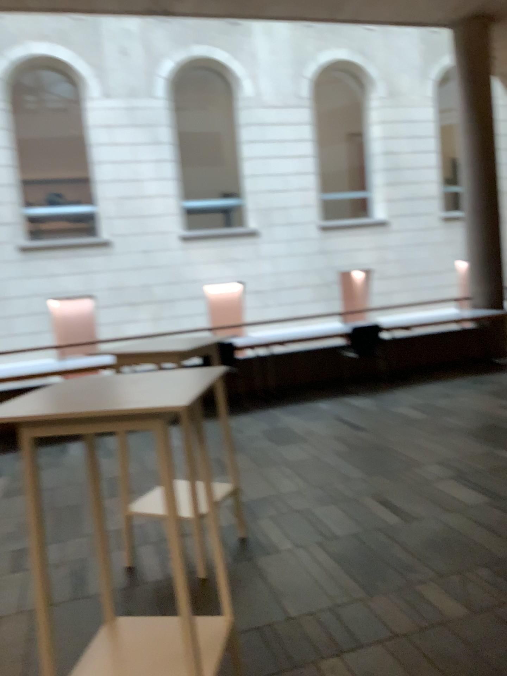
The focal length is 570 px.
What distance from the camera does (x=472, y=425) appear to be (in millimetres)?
4941

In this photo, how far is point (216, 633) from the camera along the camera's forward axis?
1924 millimetres

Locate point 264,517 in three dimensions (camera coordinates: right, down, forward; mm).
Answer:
(58, 1111, 3490)

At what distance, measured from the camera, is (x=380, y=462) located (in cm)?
427

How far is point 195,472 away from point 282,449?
2938 millimetres

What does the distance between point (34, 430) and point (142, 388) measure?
1.12 ft

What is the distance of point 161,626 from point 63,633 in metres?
0.74

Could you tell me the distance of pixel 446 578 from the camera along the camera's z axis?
264 cm

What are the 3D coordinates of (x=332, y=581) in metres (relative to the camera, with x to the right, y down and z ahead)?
(0.37, 1.17, 2.72)

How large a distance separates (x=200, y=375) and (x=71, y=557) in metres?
2.01

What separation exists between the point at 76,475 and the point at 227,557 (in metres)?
1.91

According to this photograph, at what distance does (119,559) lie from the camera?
3.07 meters

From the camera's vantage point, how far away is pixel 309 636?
2328 mm

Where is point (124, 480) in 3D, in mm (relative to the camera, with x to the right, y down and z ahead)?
(-565, 627, 2473)

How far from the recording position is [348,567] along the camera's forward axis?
2818 millimetres

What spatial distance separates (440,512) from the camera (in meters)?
3.33

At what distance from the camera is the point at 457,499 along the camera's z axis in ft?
11.5
